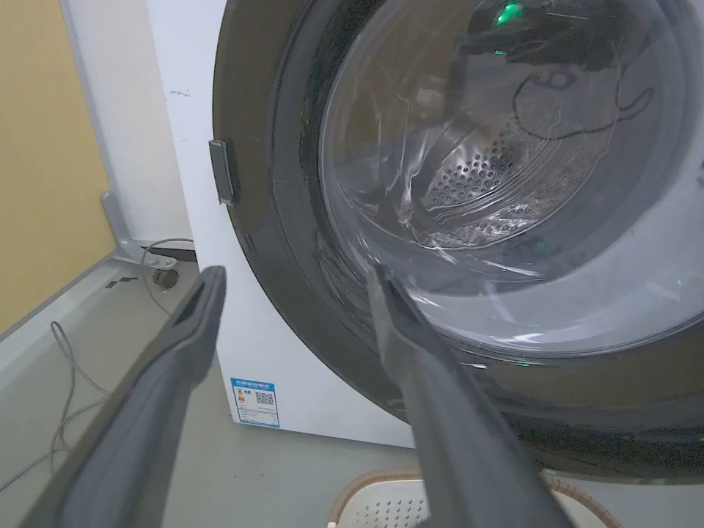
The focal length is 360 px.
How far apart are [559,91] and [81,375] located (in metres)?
0.914

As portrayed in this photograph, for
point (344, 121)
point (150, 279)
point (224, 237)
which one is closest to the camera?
point (344, 121)

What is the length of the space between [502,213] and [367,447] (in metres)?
0.411

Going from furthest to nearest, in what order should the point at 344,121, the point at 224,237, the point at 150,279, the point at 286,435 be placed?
the point at 150,279 > the point at 286,435 > the point at 224,237 > the point at 344,121

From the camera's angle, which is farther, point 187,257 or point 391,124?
point 187,257

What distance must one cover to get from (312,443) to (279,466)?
0.064 meters

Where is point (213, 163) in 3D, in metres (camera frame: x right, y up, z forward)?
(-0.122, 0.088, 0.299)

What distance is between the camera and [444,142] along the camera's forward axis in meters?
0.372

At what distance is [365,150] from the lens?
1.182 ft

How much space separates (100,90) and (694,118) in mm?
1073

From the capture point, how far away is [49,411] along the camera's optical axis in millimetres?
603

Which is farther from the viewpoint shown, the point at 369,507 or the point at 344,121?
the point at 369,507

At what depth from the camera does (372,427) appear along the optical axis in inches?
21.38

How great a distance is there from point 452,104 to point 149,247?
3.145 ft

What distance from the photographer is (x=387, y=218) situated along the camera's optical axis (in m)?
0.401

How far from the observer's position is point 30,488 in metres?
0.488

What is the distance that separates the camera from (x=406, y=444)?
56.1cm

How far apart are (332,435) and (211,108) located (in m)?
0.499

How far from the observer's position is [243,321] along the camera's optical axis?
451 mm

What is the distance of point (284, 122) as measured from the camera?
11.72 inches

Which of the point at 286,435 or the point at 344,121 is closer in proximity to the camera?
the point at 344,121

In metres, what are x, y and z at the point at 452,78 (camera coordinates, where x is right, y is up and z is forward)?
(0.092, 0.172, 0.338)

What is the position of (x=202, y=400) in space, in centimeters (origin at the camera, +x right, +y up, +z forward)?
(-28.0, -25.7, 64.2)
